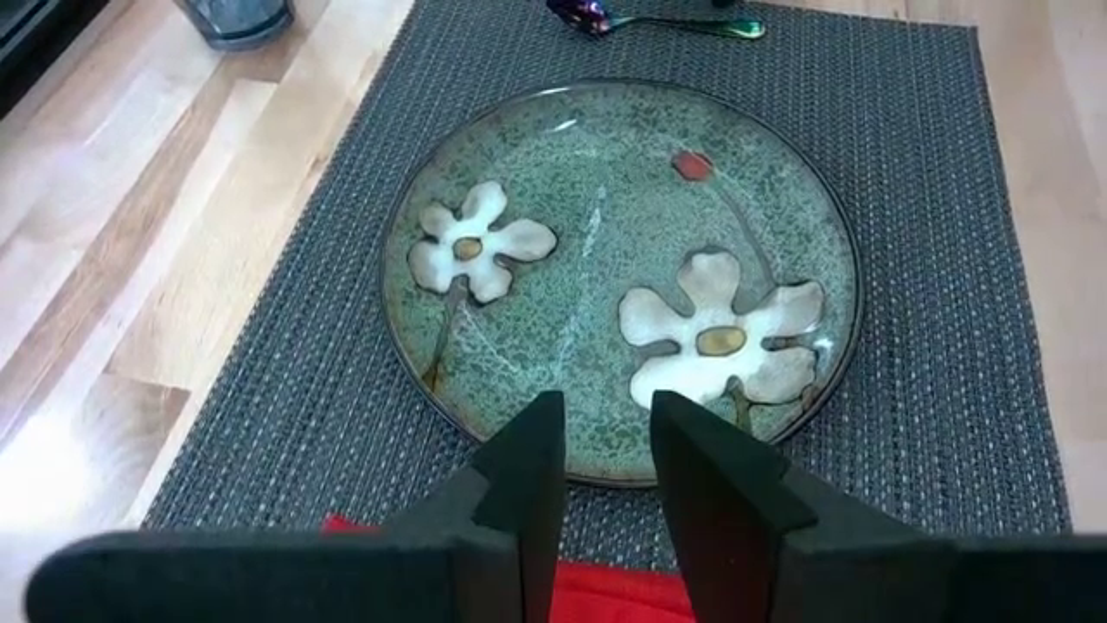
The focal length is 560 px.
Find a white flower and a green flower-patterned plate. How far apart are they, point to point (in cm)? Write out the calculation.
White flower: pixel (467, 244), depth ≈ 24.5 cm
Green flower-patterned plate: pixel (620, 251), depth ≈ 24.5 cm
Difference across the image ≈ 6.7 cm
Depth difference = 24.5 − 24.5 = 0.0 cm
Total distance = √(difference across the image² + depth difference²) = √(6.7² + 0.0²) = 6.7 cm
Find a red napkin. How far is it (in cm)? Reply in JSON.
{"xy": [601, 594], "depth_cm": 19.4}
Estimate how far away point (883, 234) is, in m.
0.265
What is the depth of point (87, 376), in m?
0.238
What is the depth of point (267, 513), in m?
0.211
